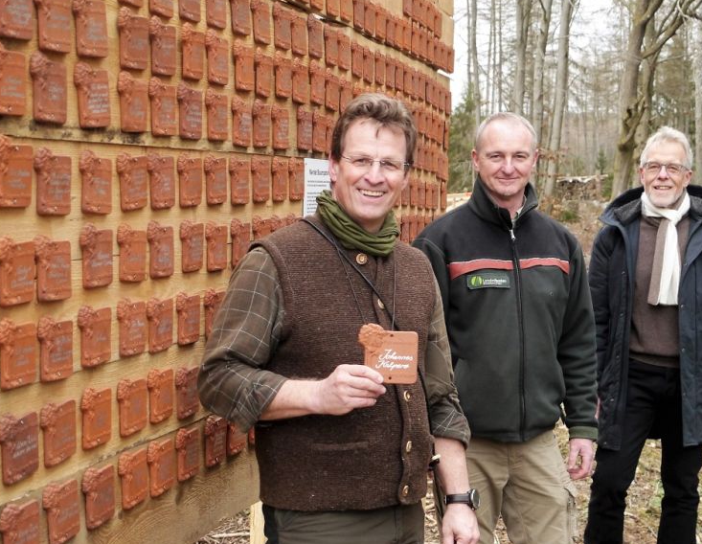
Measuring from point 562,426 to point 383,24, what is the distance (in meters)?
4.78

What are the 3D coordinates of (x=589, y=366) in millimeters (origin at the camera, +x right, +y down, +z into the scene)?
(1042, 412, 3970)

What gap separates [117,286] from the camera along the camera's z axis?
10.1 ft

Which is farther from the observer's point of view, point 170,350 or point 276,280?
point 170,350

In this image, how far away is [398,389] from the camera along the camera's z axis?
8.41ft

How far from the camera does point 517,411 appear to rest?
12.2 feet

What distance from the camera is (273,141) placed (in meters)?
4.04

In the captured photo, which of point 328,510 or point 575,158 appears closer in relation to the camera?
point 328,510

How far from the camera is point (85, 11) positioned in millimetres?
2828

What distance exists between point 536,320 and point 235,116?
1492 mm

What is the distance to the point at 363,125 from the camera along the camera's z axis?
2.61 m

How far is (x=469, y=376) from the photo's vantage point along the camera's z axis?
12.2ft

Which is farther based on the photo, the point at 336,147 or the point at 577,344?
the point at 577,344

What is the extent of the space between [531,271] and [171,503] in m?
1.70

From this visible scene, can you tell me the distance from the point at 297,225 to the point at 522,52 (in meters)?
24.6

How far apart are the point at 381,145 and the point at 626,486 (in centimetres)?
285

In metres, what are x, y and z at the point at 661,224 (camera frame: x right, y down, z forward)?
(1.58, -0.24, 4.62)

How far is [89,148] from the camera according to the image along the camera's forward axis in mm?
2898

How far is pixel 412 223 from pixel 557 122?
17523mm

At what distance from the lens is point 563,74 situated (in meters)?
23.0

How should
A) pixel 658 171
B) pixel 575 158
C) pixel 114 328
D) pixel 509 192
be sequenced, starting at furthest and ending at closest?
pixel 575 158, pixel 658 171, pixel 509 192, pixel 114 328

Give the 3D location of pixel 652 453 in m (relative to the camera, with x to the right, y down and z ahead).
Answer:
(2.57, 1.55, 7.73)

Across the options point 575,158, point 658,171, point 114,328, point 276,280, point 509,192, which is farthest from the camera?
point 575,158
